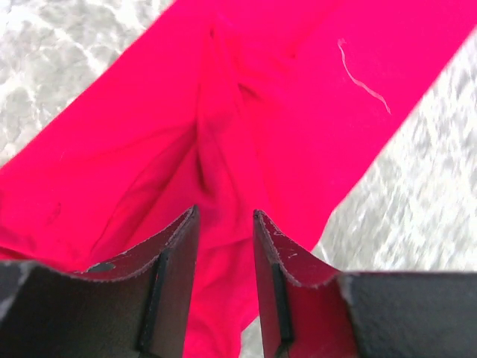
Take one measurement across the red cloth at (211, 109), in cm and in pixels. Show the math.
Actual size ≈ 20.7 cm
Edges: (128, 50), (339, 201)
Size in pixels = √((339 − 128)² + (201 − 50)²) = 259 px
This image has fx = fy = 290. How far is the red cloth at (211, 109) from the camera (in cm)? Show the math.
Depth = focal length × actual size / size in pixels = 290 × 20.7 / 259 = 23.2 cm
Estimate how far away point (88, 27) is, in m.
0.198
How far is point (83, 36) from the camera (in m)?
0.197
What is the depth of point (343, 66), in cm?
24.8
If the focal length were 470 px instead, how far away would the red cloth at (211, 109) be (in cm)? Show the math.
Depth = focal length × actual size / size in pixels = 470 × 20.7 / 259 = 37.6 cm
